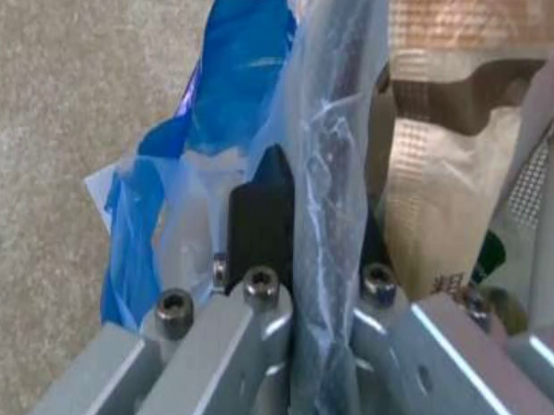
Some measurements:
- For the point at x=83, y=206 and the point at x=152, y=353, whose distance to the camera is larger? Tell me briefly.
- The point at x=83, y=206, it's more distant.
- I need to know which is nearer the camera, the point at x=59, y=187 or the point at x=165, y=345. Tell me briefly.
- Going with the point at x=165, y=345.
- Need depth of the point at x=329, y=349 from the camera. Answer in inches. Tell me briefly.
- 4 inches from the camera.
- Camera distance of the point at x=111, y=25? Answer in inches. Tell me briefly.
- Somewhere near 17 inches.
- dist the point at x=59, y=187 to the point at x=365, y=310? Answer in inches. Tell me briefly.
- Estimated: 13 inches.
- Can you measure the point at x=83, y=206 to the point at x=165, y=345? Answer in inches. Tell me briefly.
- The distance is about 12 inches.
